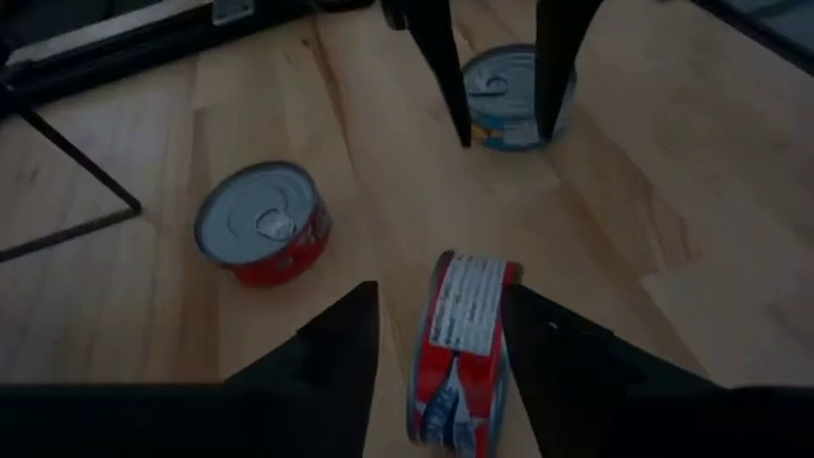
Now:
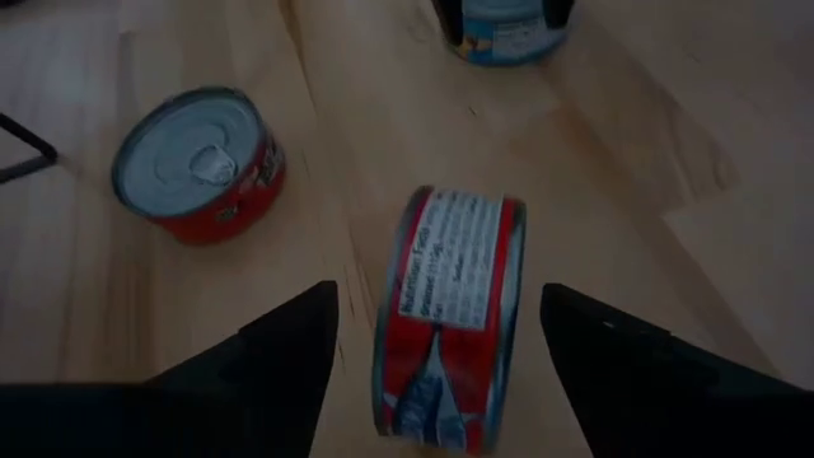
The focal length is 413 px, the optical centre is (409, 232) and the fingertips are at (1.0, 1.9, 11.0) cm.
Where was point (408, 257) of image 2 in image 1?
[437, 302]
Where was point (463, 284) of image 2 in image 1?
[475, 323]
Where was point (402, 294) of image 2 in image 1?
[432, 328]
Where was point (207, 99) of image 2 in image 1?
[273, 171]
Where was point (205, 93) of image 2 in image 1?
[271, 165]
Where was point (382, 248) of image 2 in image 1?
[411, 299]
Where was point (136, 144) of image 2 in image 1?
[213, 203]
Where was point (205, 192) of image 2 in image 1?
[267, 246]
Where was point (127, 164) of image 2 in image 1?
[206, 219]
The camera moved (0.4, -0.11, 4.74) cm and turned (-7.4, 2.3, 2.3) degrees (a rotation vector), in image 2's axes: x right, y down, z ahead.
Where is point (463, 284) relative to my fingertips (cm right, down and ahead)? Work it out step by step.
In image 1: (475, 323)
Lens distortion: small
With the camera's turn undone = (475, 323) rotated by (7.4, -2.3, -2.3) degrees = (459, 266)
Parallax in y = 266 − 284 = -18 px
Pixels from centre = 266 − 232 = 34 px
Depth = (focal length × move down − pixels from centre × move ahead) / parallax = (413 × (-0.11) − 34 × 4.74) / (-18) = (-45.43 − 161.16) / (-18) = -206.59 / (-18) = 11.5 cm
Right of the camera = (x − centre x) × depth / focal length = (463 − 409) × 11.5 / 413 = 1.5 cm
Down from the camera = (y − centre y) × depth / focal length = (284 − 232) × 11.5 / 413 = 1.4 cm
From the fingertips = (right, down, depth) − fingertips = (1.5, 1.4, 11.5) − (1.0, 1.9, 11.0) = (0.5, -0.5, 0.5) cm
Would closing now pinch that exact spot? maybe
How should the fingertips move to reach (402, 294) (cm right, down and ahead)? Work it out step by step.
In image 1: (432, 328)
Lens distortion: small
With the camera's turn undone = (432, 328) rotated by (7.4, -2.3, -2.3) degrees = (418, 272)
Parallax in y = 272 − 294 = -22 px
Pixels from centre = 272 − 232 = 40 px
Depth = (focal length × move down − pixels from centre × move ahead) / parallax = (413 × (-0.11) − 40 × 4.74) / (-22) = (-45.43 − 189.6) / (-22) = -235.03 / (-22) = 10.7 cm
Right of the camera = (x − centre x) × depth / focal length = (402 − 409) × 10.7 / 413 = -0.2 cm
Down from the camera = (y − centre y) × depth / focal length = (294 − 232) × 10.7 / 413 = 1.6 cm
From the fingertips = (right, down, depth) − fingertips = (-0.2, 1.6, 10.7) − (1.0, 1.9, 11.0) = (-1.2, -0.3, -0.3) cm
Would closing now pinch that exact spot? yes
